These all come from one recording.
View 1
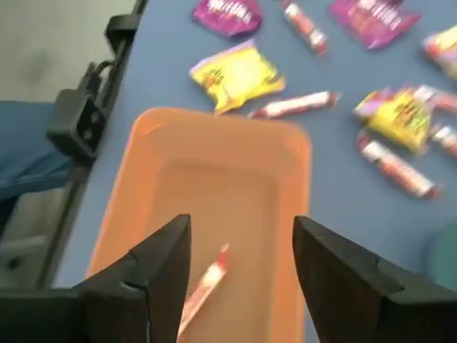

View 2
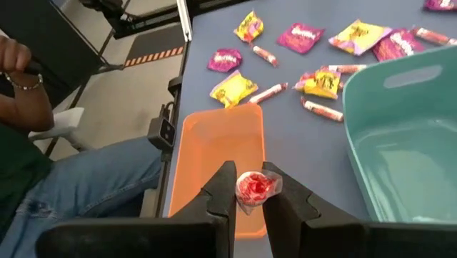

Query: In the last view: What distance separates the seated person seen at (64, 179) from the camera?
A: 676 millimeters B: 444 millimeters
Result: A
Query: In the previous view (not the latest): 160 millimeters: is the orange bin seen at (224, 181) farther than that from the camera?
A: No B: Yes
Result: B
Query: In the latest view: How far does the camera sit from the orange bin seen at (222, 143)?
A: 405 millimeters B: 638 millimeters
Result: A
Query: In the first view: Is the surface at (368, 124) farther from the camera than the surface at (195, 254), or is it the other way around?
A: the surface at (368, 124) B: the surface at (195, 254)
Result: A
